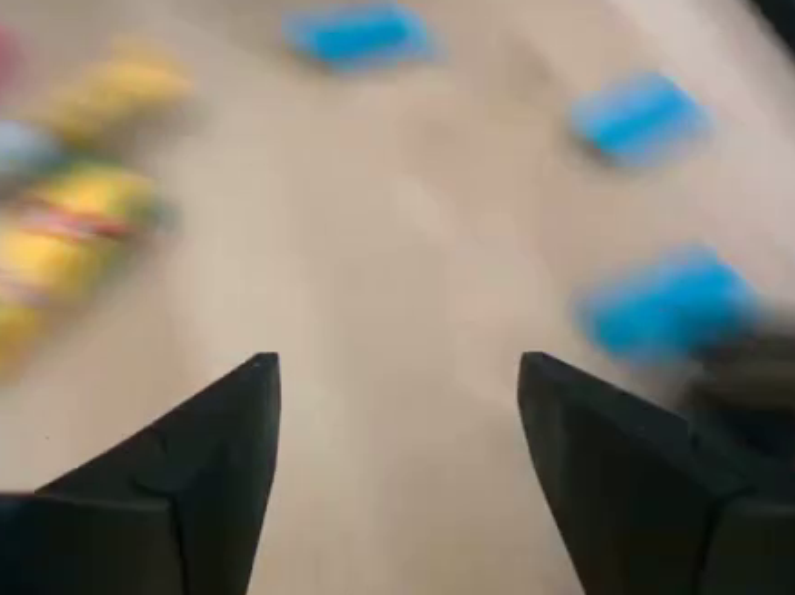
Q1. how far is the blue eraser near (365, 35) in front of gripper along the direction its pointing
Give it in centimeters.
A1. 20.5 centimeters

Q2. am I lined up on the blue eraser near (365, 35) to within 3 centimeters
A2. No

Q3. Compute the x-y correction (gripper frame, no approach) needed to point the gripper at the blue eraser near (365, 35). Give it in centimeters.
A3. 0.1 centimeters left, 6.5 centimeters up

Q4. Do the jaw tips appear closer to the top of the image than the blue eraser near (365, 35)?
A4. No

